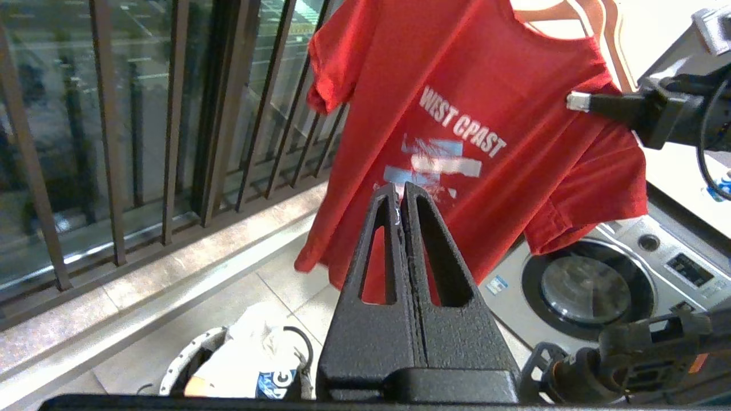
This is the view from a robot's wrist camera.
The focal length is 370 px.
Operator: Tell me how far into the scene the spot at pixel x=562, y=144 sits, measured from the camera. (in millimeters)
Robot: The depth is 450 mm.
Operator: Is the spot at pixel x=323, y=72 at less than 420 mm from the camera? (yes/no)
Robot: no
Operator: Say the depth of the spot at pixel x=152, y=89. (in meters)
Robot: 0.768 m, roughly.
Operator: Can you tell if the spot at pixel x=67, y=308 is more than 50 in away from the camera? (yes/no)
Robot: no
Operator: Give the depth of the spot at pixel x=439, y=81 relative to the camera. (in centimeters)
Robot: Close to 49.1 cm.
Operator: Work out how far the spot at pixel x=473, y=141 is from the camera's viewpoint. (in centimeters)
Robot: I'd estimate 49.5 cm.
